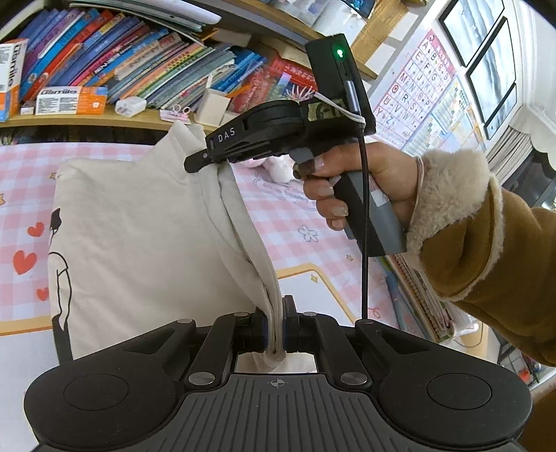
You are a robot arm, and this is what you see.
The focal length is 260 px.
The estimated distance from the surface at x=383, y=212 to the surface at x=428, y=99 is 1566 mm.
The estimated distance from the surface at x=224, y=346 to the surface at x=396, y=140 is 1649 mm.
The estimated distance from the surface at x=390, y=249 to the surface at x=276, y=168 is 381 mm.
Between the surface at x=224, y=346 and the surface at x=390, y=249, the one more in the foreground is the surface at x=224, y=346.
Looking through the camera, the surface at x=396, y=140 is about 1400 mm away.
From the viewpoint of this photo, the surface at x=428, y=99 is 1228 mm away.
